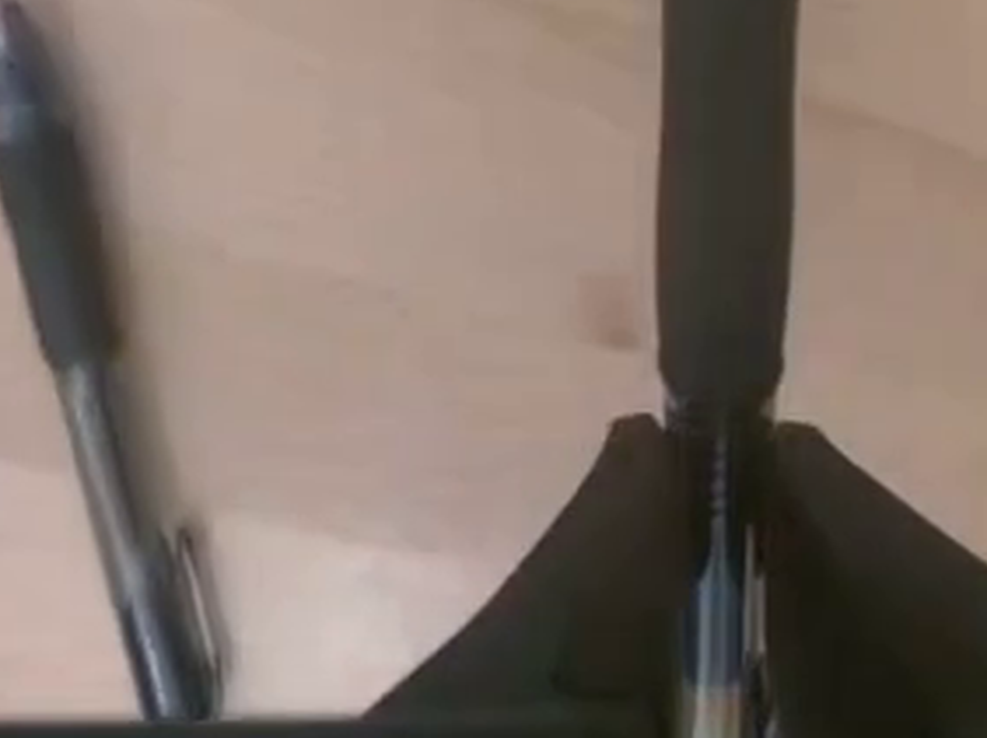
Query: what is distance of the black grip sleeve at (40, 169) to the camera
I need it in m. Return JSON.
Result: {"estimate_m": 0.150}
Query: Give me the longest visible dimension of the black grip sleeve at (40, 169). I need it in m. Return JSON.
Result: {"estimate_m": 0.036}
